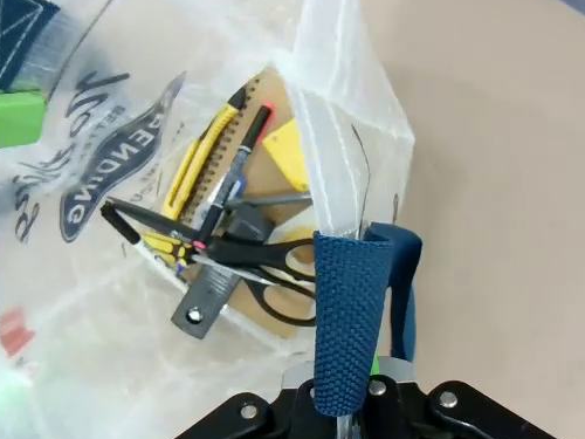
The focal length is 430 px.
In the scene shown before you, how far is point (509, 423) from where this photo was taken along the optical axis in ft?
0.261

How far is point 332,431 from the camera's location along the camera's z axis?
8.5 centimetres

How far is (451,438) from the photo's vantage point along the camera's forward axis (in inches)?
3.32

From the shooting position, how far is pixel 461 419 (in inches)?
3.26

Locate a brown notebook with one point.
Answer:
(275, 123)

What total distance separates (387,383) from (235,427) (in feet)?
0.127

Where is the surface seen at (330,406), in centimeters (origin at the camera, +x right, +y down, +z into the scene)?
(0.9, 4.2, 8.9)

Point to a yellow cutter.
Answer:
(194, 165)

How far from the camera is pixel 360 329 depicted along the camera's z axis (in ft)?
0.307

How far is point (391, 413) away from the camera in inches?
3.42

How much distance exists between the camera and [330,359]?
0.302ft

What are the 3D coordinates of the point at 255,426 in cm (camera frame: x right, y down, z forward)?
(-0.8, 4.6, 8.8)

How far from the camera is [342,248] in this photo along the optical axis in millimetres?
94
